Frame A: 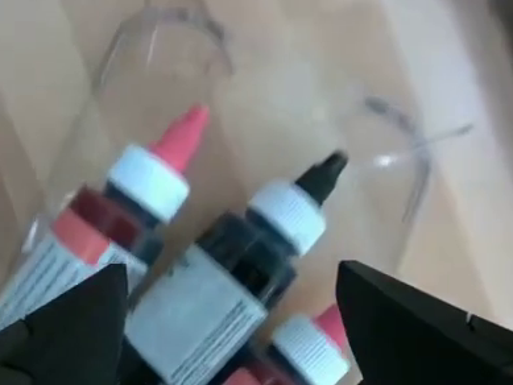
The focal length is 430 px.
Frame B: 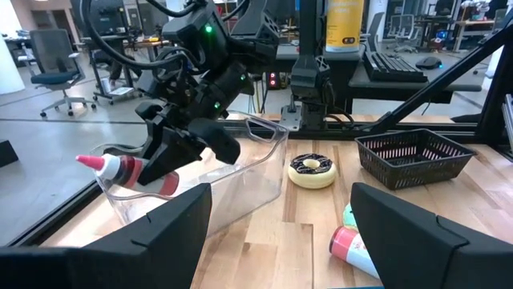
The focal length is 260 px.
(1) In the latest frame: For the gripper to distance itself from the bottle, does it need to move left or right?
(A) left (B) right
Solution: (B) right
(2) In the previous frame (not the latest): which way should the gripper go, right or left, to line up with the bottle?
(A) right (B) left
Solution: (B) left
